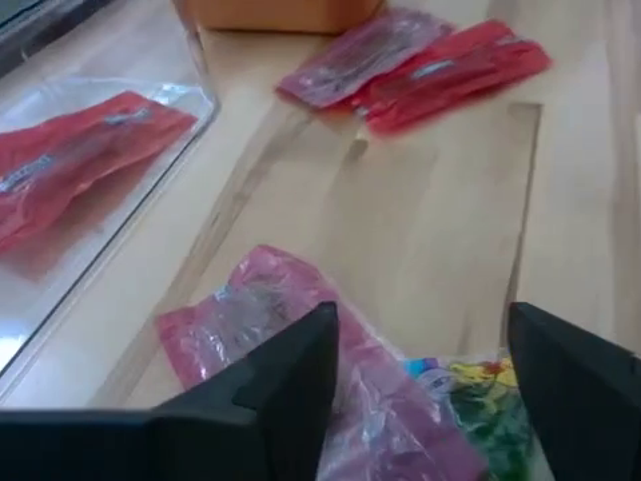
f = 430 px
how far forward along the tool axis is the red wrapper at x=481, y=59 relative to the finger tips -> around 0.162 meters
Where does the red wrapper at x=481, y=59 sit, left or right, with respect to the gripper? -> right
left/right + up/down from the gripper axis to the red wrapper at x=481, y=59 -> right: 0.042 meters, up: 0.070 meters
